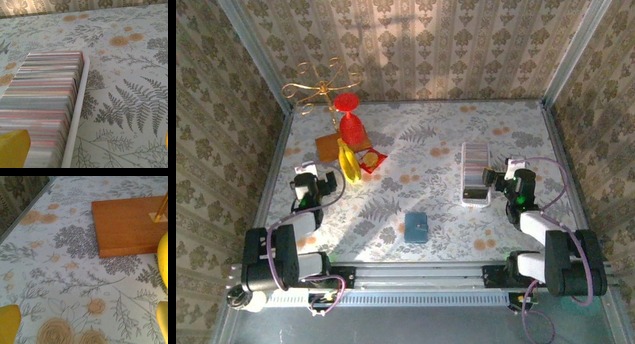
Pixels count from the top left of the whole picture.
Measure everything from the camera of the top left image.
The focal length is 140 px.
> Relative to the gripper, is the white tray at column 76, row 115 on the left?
yes
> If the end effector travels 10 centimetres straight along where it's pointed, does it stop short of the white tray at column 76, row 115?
no
